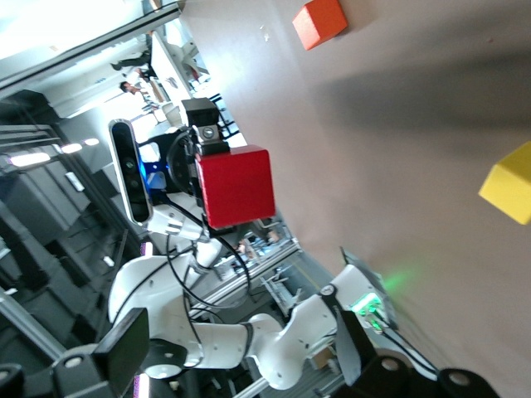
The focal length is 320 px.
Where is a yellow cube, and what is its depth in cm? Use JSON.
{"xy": [506, 190], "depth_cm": 30.1}
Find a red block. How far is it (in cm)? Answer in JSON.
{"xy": [236, 182], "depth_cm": 23.3}
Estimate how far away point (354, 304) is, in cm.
90.8
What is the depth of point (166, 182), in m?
0.35
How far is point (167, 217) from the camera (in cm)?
36.9
